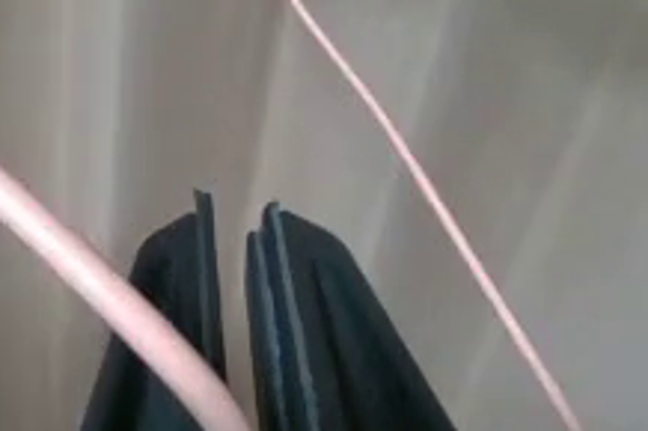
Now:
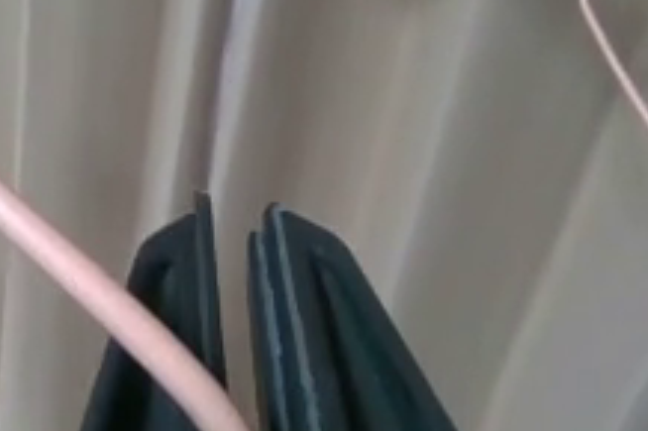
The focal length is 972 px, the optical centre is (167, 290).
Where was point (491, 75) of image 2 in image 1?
out of view
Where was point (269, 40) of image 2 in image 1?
out of view
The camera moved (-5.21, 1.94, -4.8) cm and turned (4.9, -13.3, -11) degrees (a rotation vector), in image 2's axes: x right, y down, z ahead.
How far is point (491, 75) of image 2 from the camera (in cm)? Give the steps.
In image 1: out of view, so can't triangulate
Depth ≈ 65.4 cm
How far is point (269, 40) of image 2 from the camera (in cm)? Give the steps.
In image 1: out of view, so can't triangulate
Depth ≈ 72.4 cm
